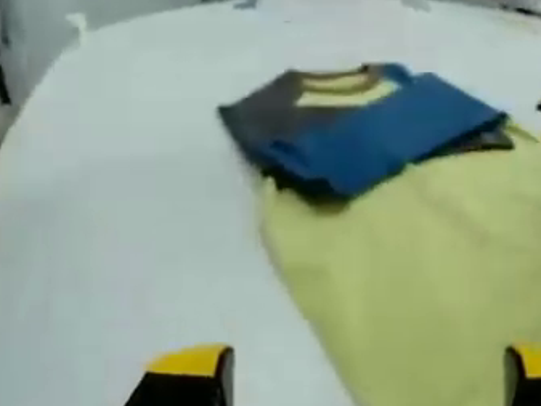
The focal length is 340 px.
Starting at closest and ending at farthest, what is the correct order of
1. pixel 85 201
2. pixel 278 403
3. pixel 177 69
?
1. pixel 278 403
2. pixel 85 201
3. pixel 177 69

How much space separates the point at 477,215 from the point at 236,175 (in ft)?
0.70

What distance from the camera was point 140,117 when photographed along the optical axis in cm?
39.9

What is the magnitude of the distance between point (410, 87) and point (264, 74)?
20.6 centimetres

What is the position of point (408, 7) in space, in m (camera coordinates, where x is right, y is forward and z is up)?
(0.414, 0.930, 0.657)

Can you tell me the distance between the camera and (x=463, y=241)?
0.23m

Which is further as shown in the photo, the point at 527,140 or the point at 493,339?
the point at 527,140

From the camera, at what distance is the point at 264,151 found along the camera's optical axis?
0.967 feet

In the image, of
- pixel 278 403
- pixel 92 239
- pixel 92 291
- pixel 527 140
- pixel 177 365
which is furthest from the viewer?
pixel 527 140

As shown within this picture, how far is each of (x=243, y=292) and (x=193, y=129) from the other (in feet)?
0.70

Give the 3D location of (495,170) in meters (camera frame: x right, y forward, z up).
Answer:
(0.225, 0.291, 0.034)

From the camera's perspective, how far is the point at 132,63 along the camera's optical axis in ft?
1.83

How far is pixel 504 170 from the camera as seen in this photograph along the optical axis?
0.953 ft

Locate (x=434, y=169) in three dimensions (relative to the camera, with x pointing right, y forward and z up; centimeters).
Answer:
(15.3, 29.4, 3.2)

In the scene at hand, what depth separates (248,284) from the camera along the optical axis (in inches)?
8.74

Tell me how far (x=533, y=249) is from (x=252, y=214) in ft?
0.76

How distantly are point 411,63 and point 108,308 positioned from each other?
55.7 centimetres

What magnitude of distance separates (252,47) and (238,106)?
24.4cm

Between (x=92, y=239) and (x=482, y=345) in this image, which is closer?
(x=482, y=345)

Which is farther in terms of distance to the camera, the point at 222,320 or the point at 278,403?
the point at 222,320

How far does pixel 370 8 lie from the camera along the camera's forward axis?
0.86 metres

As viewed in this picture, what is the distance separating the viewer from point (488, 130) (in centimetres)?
34.0

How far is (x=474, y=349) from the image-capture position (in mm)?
169
